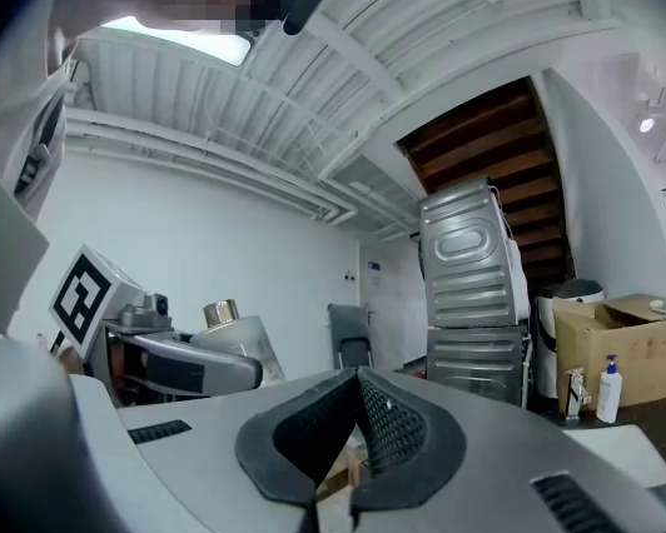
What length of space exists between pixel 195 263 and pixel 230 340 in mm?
1766

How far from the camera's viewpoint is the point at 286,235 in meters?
2.133

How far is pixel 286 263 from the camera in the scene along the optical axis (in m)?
2.053

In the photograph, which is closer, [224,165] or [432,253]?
[432,253]

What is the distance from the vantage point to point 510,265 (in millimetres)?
676

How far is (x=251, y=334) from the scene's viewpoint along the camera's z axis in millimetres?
144

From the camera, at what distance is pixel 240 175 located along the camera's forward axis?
1760 mm

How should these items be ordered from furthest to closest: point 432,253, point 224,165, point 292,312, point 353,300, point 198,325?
point 353,300
point 292,312
point 224,165
point 198,325
point 432,253

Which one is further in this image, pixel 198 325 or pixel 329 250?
pixel 329 250

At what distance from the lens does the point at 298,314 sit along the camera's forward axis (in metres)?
1.980

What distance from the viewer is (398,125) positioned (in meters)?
1.227

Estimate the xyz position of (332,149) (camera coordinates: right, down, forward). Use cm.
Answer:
(-2.7, -119.7, 177.7)

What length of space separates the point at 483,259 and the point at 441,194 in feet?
1.604

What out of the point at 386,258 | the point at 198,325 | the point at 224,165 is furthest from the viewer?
the point at 386,258

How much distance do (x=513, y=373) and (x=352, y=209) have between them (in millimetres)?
2157

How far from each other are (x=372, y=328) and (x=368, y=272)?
0.854 m

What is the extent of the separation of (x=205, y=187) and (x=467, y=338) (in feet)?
8.015

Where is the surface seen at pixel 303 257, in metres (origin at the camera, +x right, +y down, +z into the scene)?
(-0.344, -0.111, 2.206)

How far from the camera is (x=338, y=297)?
93.63 inches

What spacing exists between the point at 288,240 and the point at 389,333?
209.0 cm

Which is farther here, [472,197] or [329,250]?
[329,250]

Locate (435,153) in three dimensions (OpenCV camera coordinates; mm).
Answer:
(910, -1062, 1450)

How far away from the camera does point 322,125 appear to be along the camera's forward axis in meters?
1.512
